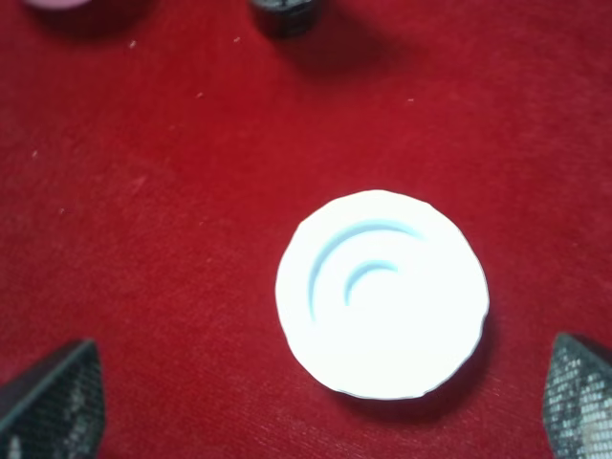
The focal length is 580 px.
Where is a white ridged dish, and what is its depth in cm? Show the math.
Position in the image: (382, 293)
Opposite edges: (281, 263), (482, 330)
Apparent size = sqrt((482 - 281)^2 + (330 - 263)^2) = 212 px
Physical size: about 10.2 cm
Distance from the camera = focal length * physical size / apparent size = 580 * 10.2 / 212 = 27.9 cm
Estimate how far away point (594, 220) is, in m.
0.328
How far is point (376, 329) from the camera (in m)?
0.297
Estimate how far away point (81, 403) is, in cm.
11.9
